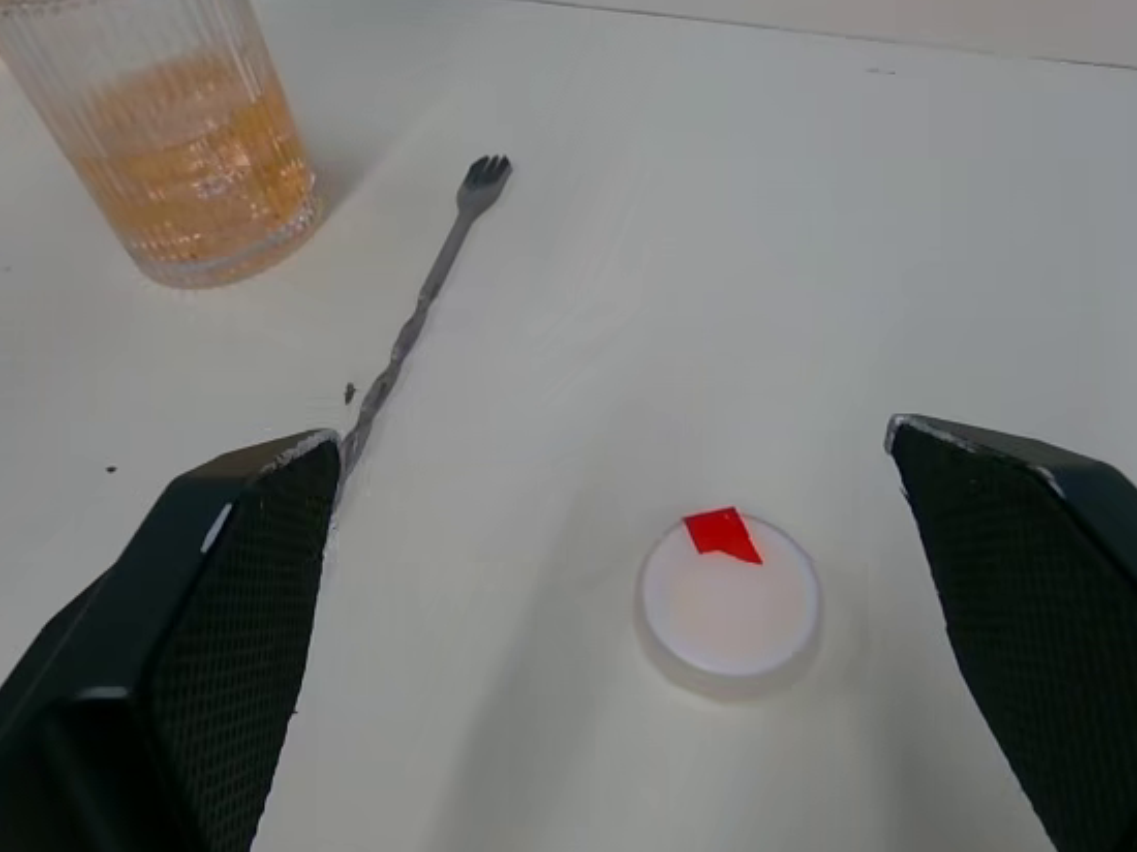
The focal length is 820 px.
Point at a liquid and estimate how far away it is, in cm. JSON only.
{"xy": [191, 160], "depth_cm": 23.1}
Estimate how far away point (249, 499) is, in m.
0.073
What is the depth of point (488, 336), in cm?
23.6
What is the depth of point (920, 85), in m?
0.296
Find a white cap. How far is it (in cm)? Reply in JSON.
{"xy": [724, 619], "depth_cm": 16.4}
